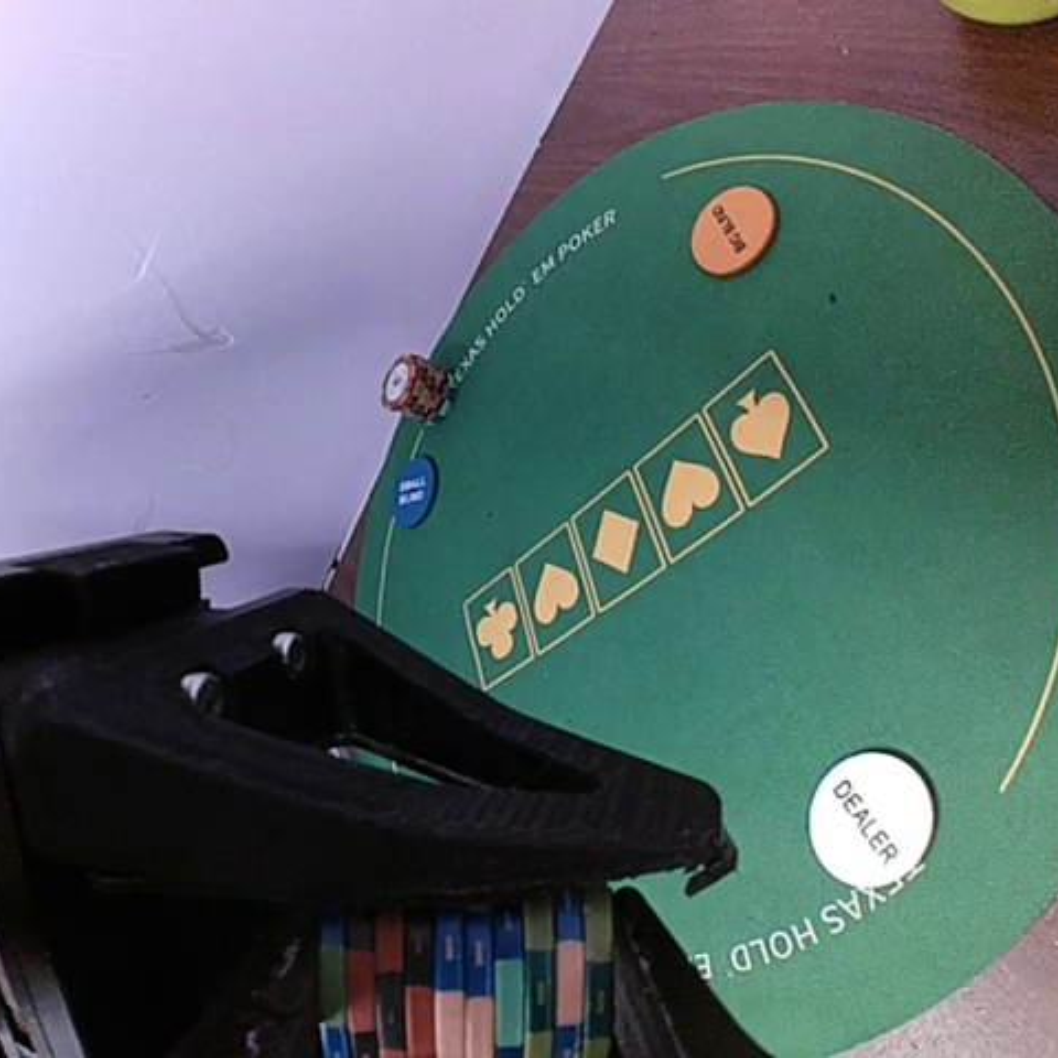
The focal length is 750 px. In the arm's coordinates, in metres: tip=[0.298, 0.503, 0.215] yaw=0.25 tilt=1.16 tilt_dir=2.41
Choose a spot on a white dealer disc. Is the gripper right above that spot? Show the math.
White dealer disc: at (873, 805)
Where the gripper would land: (467, 926)
Error right in the image ≈ -0.018 m (as if seen from straight overhead; perspective puts the point's pixel right of the landing spot)
Error up in the image ≈ 0.016 m
Image right, in the arm's axes = (cos(yaw), sin(yaw)) = (cos(0.25), sin(0.25)) = (0.969, 0.247)
Image up, in the arm's axes = (-sin(yaw), cos(yaw)) = (-0.247, 0.969)
Move = error right · image right + error up · image up = -0.018 · (0.969, 0.247) + 0.016 · (-0.247, 0.969) = (-0.021, 0.011) m
Goal = tip + move = (0.298, 0.503) + (-0.021, 0.011) = (0.277, 0.514) m
Length of the move = √((-0.021)² + 0.011²) = 0.024 m
Lined up (within 0.02 m)? 0.024 ≥ 0.02, so no
